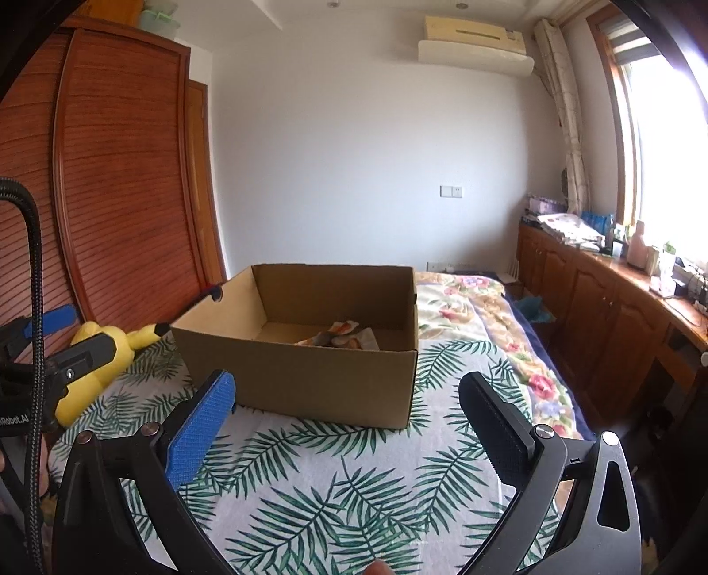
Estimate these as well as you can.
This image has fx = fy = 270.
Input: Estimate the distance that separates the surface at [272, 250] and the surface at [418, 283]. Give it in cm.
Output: 139 centimetres
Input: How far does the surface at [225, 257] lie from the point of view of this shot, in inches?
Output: 91 inches
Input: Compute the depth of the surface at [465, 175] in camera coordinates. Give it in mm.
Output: 1729 millimetres
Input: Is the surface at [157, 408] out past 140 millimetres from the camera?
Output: Yes
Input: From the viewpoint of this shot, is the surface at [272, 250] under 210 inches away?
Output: Yes
